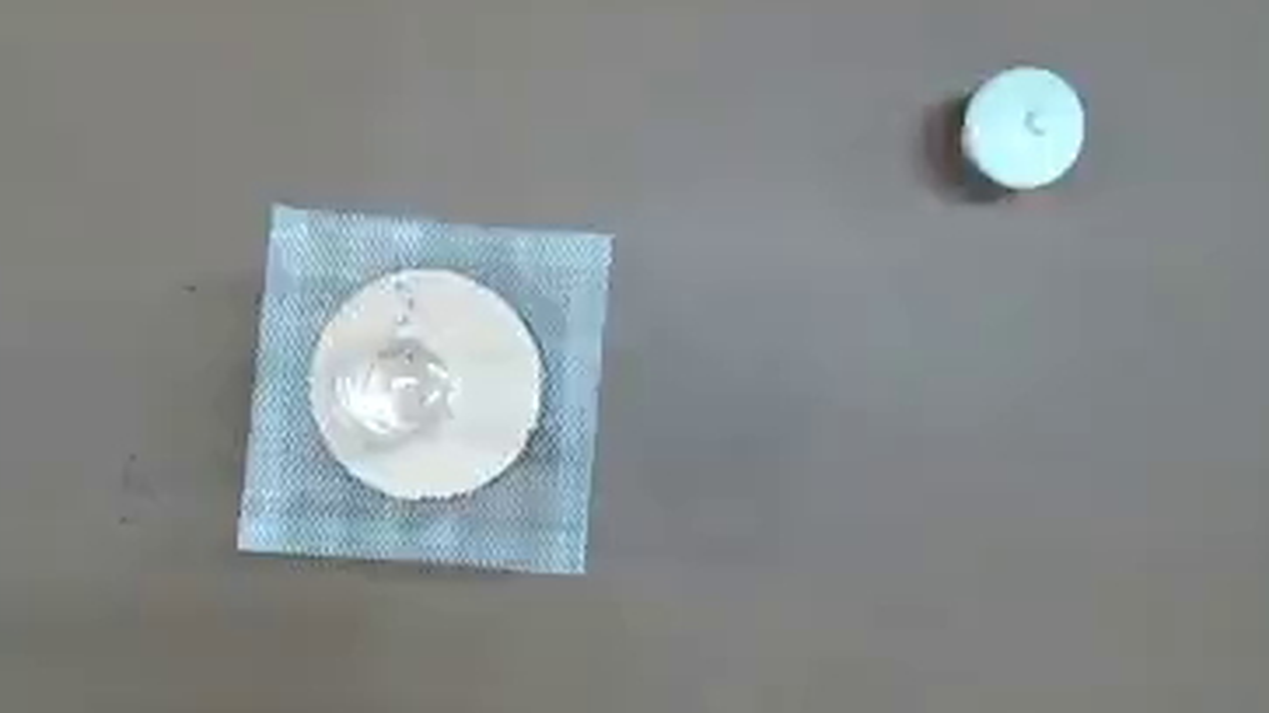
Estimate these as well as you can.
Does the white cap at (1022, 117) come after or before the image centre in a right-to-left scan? before
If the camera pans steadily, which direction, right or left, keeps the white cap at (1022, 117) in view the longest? right
